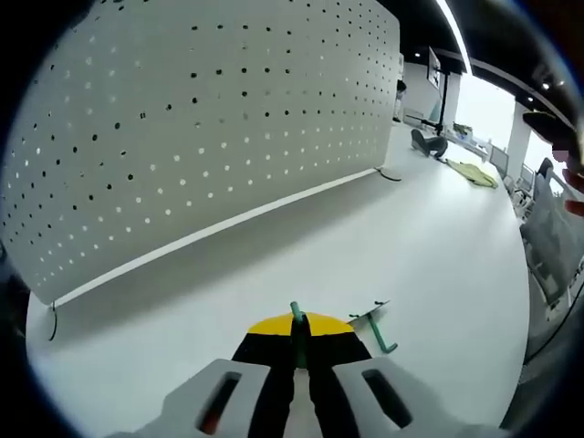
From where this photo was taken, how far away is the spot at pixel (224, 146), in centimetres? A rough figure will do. approximately 18 cm
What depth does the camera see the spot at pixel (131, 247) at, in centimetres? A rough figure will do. approximately 16 cm
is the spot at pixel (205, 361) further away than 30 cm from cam nope
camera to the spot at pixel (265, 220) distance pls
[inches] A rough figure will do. approximately 10 in
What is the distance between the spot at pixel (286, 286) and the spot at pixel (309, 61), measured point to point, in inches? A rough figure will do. approximately 10 in
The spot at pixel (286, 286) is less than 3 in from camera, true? nope
